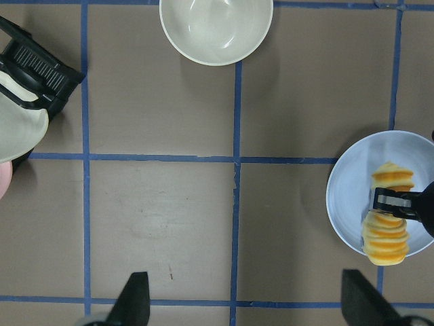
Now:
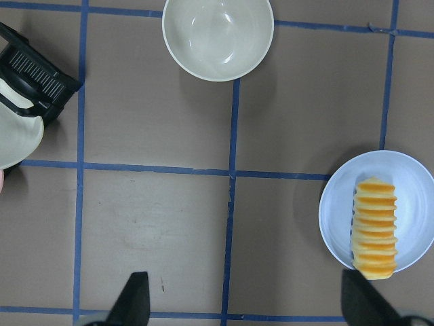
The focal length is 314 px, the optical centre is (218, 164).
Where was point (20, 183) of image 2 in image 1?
[29, 175]
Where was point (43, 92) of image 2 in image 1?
[47, 85]
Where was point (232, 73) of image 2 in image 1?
[232, 57]
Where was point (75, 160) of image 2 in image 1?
[81, 152]
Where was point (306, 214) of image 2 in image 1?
[314, 199]
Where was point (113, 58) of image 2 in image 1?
[114, 48]
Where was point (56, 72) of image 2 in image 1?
[57, 64]
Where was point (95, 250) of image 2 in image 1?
[103, 239]
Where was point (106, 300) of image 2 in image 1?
[117, 289]
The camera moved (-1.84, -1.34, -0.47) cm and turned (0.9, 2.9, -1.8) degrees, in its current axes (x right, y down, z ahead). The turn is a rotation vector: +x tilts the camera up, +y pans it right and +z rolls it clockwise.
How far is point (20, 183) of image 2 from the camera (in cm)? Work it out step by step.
Match in image 1: (29, 175)
Lens distortion: small
Corrected for the turn = (29, 175) rotated by (-0.9, -2.9, 1.8) degrees = (6, 174)
Disparity in x = 6 - 20 = -14 px
Pixels from centre = 6 - 218 = -212 px
Depth = (focal length * move right - pixels from centre * move ahead) / disparity = (314 * (-1.84) - (-212) * (-0.47)) / (-14) = (-577.76 - 99.64) / (-14) = -677.4 / (-14) = 48.4 cm
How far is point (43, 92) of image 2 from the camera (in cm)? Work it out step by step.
Match in image 1: (47, 85)
Lens distortion: small
Corrected for the turn = (47, 85) rotated by (-0.9, -2.9, 1.8) degrees = (29, 82)
Disparity in x = 29 - 43 = -14 px
Pixels from centre = 29 - 218 = -189 px
Depth = (focal length * move right - pixels from centre * move ahead) / disparity = (314 * (-1.84) - (-189) * (-0.47)) / (-14) = (-577.76 - 88.83) / (-14) = -666.59 / (-14) = 47.6 cm
